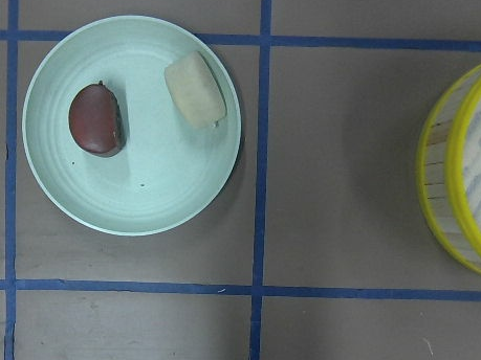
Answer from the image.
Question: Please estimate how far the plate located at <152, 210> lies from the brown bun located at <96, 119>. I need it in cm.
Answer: 9.9

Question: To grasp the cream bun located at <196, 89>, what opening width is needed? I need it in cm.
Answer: 4.2

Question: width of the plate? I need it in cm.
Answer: 20.0

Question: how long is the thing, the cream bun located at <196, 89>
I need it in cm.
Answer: 6.6

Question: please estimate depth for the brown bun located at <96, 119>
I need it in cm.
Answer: 42.5

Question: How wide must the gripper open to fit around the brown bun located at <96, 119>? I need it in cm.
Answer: 4.7

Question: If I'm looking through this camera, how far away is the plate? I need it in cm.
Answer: 46.6

